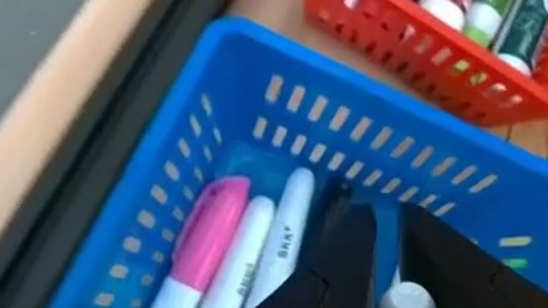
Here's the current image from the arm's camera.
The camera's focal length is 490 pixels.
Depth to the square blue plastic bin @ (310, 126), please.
roughly 15.2 cm
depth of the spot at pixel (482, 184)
roughly 14.4 cm
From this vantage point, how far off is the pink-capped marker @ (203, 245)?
roughly 15.5 cm
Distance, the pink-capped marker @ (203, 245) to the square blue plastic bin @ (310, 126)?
roughly 4.9 cm
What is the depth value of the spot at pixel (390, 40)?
roughly 16.3 cm
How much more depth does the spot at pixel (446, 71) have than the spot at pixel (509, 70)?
roughly 2.5 cm
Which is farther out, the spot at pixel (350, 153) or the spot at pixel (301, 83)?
the spot at pixel (350, 153)
